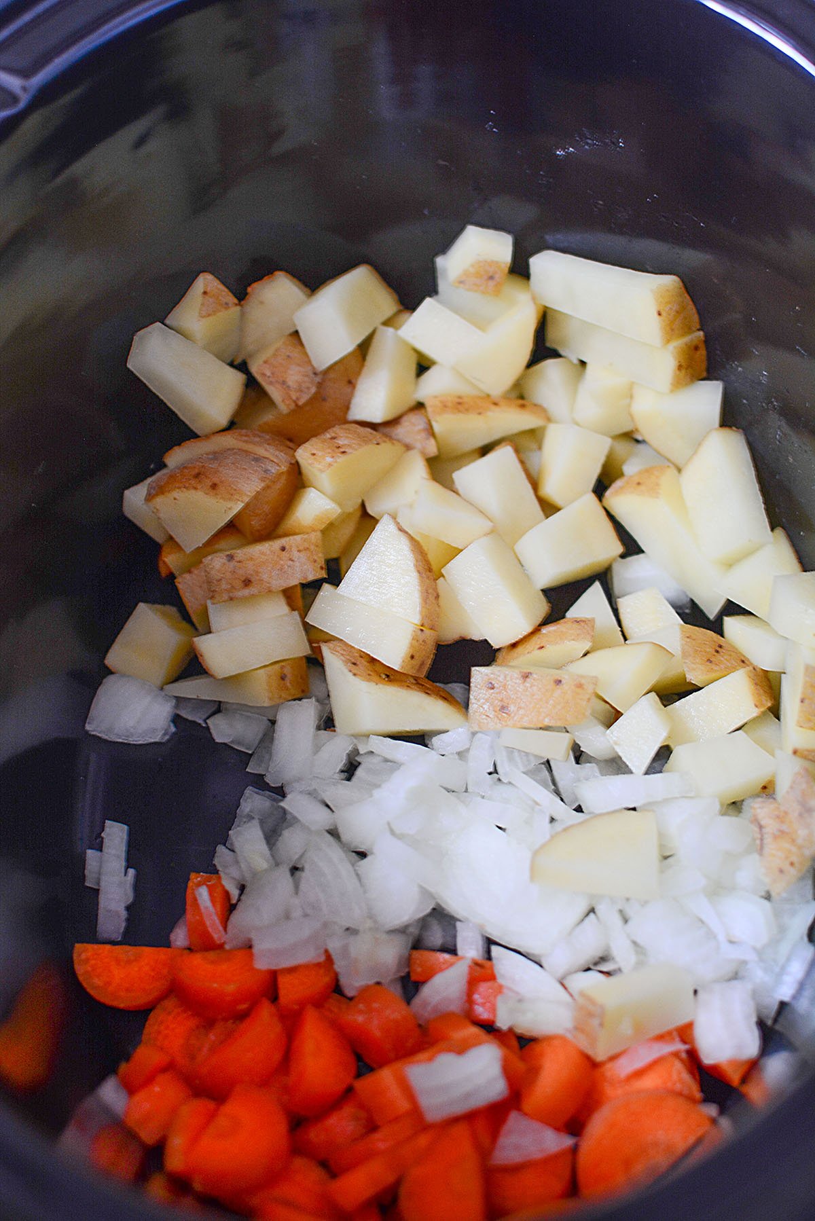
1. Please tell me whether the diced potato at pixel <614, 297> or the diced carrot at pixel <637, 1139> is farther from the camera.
diced potato
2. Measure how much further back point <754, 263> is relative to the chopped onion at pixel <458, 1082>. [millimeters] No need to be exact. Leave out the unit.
54
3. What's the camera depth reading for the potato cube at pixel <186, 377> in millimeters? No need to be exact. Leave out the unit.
305
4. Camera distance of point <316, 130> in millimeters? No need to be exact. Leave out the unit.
301
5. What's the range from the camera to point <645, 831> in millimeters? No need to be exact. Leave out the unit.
269
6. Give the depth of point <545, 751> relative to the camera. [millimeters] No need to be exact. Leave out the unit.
287
